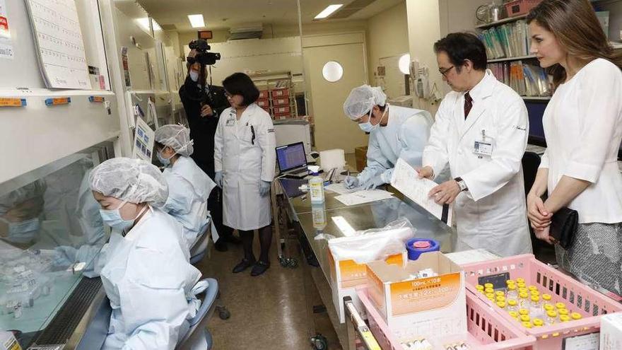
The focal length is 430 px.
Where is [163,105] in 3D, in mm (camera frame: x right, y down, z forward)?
(-1330, -625, 3875)

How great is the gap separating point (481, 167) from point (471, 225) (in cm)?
34

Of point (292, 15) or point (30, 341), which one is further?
point (292, 15)

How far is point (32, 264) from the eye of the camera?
1.51 meters

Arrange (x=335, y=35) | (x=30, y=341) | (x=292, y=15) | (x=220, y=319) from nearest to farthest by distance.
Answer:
(x=30, y=341) < (x=220, y=319) < (x=292, y=15) < (x=335, y=35)

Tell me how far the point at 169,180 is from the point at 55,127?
4.15ft

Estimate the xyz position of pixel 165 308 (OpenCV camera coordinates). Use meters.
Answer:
(-0.44, 0.40, 1.29)

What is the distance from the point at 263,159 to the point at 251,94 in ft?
1.68

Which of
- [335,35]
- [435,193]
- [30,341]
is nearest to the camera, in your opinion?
[30,341]

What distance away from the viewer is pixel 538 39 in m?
1.39

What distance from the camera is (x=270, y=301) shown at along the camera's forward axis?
3041 mm

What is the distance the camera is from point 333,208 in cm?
236

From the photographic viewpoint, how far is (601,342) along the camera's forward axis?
0.81 meters

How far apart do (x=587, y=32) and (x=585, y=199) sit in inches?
20.0

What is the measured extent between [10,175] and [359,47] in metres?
7.56

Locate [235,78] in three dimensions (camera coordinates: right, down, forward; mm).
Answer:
(-575, -735, 3281)

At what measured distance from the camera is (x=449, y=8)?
4.04 metres

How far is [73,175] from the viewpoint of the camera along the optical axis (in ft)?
5.97

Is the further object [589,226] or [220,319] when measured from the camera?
[220,319]

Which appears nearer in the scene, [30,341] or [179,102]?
[30,341]

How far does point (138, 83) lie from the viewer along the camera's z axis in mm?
2668

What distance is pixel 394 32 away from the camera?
22.5ft

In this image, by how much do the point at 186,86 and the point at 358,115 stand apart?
2108 mm
